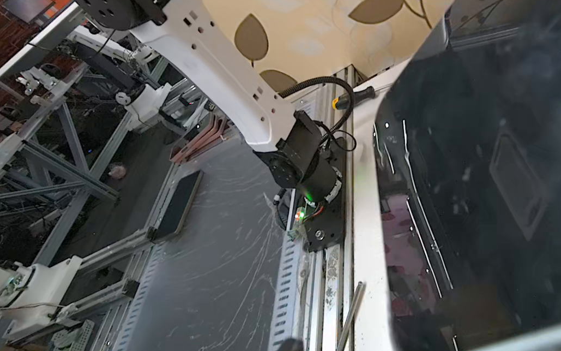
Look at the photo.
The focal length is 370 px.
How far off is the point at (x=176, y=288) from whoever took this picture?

~747 millimetres

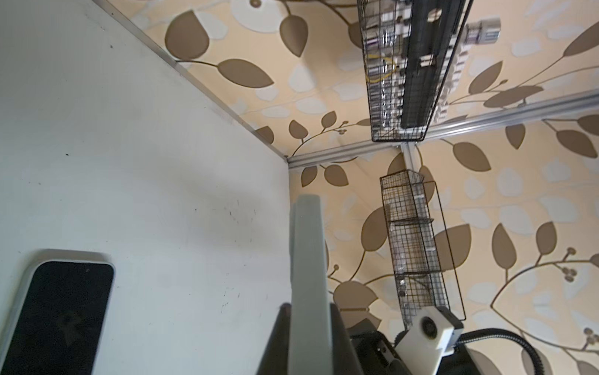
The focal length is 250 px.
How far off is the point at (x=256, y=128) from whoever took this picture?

~717 millimetres

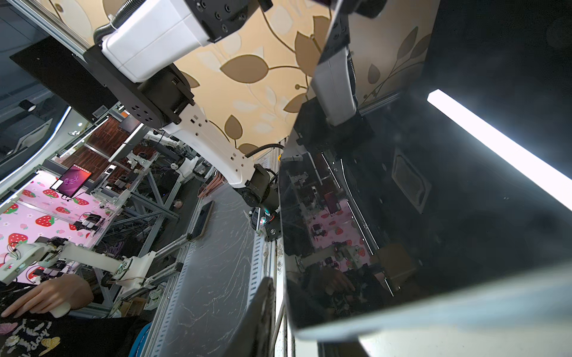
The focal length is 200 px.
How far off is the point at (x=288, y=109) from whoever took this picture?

~735 millimetres

